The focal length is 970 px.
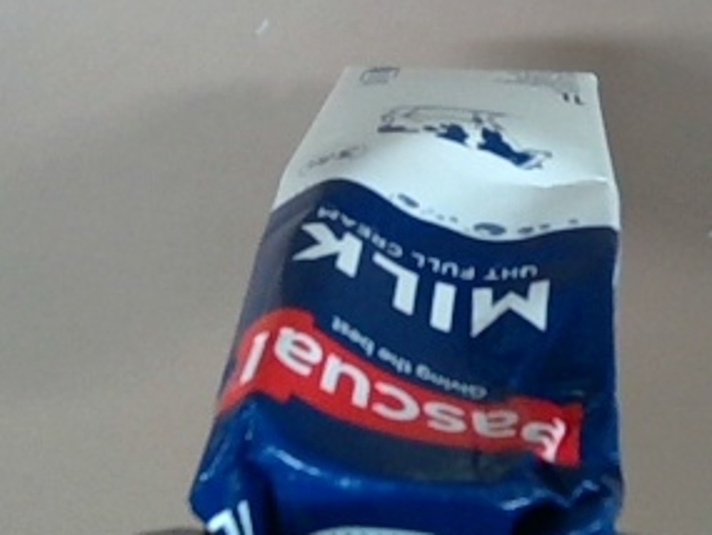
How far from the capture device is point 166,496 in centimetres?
50.2

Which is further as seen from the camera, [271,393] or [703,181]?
[703,181]

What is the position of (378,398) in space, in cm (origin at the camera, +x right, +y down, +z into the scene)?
(0.3, 1.7, 13.3)

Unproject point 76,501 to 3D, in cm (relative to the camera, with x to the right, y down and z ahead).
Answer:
(-13.6, 11.3, 51.0)

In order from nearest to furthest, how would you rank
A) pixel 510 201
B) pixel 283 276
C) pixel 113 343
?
1. pixel 283 276
2. pixel 510 201
3. pixel 113 343

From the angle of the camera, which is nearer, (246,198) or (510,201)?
(510,201)

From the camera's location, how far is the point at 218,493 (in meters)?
0.127

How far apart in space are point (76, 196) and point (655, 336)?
0.882 ft

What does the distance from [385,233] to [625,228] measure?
0.278 metres

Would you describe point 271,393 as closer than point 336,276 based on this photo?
Yes

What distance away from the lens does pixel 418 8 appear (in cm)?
39.6

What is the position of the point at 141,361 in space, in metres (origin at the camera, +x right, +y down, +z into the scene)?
(-0.099, 0.043, 0.476)

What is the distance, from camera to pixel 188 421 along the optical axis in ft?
1.588

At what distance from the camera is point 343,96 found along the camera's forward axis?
0.236 metres

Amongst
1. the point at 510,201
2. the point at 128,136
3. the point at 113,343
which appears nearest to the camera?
the point at 510,201

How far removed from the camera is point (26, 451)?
0.503m

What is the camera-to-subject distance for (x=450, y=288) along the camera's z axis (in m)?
0.154

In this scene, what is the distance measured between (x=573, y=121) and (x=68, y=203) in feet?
0.970

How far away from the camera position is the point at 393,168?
0.600 feet

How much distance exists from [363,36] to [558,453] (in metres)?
0.304

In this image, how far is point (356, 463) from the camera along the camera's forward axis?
122 millimetres

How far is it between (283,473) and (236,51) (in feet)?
1.040

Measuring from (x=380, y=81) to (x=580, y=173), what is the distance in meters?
0.073
